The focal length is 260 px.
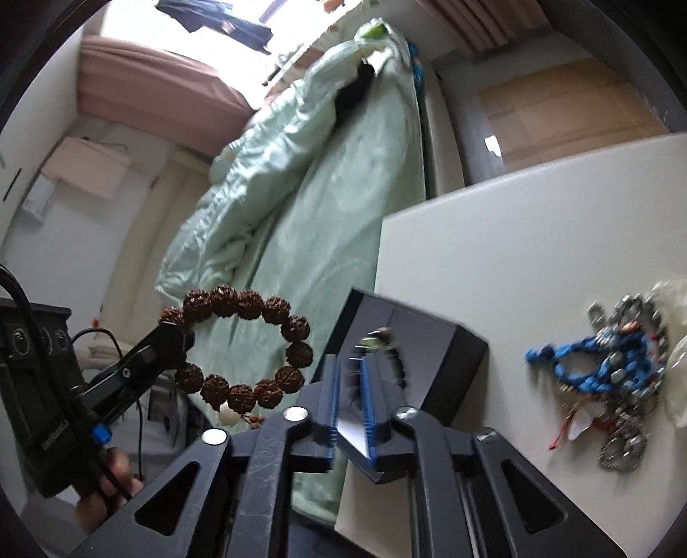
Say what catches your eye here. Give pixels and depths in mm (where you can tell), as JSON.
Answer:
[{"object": "small beaded bracelet", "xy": [389, 352]}, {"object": "dark box", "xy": [412, 344], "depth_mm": 156}]

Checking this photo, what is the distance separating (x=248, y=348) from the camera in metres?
0.478

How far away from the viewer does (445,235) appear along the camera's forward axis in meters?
0.230

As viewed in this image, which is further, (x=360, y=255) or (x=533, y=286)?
(x=360, y=255)

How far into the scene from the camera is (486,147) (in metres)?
0.729

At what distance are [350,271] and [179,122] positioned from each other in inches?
85.34

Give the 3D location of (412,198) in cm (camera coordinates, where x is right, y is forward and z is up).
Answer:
(10.1, 38.3, 15.0)

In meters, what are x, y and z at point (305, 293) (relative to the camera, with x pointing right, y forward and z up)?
(-0.058, 0.373, 0.003)

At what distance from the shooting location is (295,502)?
249 millimetres

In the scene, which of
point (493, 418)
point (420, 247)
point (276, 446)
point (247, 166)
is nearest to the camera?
point (276, 446)

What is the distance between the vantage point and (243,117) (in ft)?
4.735

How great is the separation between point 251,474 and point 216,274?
2.788 ft

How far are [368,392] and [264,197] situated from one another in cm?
64.7

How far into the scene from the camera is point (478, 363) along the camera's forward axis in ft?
0.548

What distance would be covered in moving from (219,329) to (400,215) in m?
0.614

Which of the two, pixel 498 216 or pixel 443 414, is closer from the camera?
pixel 443 414

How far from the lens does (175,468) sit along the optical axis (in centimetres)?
4.9

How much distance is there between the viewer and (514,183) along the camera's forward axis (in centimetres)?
18.5
